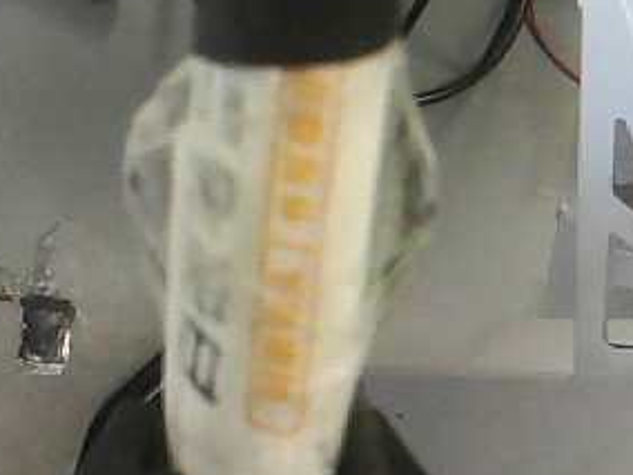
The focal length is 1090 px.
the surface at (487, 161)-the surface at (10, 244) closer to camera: the surface at (10, 244)
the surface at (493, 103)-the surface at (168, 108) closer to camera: the surface at (168, 108)
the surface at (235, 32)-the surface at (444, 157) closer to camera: the surface at (235, 32)
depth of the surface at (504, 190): 1.3 metres
